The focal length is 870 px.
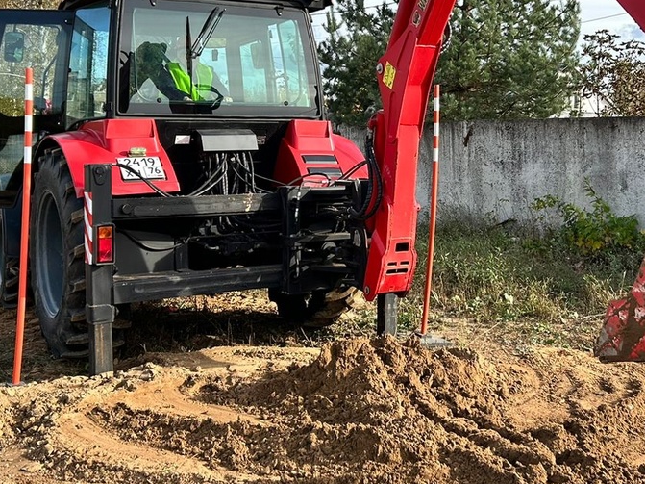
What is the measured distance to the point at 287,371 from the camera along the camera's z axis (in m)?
5.26

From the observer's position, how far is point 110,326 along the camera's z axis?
18.1 ft

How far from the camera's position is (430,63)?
5491mm

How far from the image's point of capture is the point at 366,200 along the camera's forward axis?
589 cm

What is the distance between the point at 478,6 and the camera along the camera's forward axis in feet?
43.4

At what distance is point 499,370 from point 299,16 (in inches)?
116

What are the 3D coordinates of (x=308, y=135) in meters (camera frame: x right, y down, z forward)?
(-0.10, -0.77, 6.25)

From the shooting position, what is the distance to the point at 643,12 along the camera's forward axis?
10.5 feet

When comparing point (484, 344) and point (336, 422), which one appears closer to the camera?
point (336, 422)

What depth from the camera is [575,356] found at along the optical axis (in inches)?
239

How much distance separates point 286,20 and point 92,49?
1391 mm

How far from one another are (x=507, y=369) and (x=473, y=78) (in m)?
8.72

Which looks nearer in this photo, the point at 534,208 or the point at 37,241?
the point at 37,241

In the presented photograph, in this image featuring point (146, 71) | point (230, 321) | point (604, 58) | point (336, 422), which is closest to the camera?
point (336, 422)

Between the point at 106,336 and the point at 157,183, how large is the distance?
980mm

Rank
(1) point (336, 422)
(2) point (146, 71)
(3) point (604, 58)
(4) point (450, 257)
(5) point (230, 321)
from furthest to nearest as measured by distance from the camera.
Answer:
(3) point (604, 58) → (4) point (450, 257) → (5) point (230, 321) → (2) point (146, 71) → (1) point (336, 422)

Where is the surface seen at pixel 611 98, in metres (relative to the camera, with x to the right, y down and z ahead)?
(4.99, -2.46, 14.51)

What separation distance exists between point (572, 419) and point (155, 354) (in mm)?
2984

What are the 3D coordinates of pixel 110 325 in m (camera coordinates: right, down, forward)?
(-1.28, 0.50, 5.53)

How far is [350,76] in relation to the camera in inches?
587

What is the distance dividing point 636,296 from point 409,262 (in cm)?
310

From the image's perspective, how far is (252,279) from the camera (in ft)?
18.9

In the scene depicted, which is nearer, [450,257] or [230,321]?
[230,321]
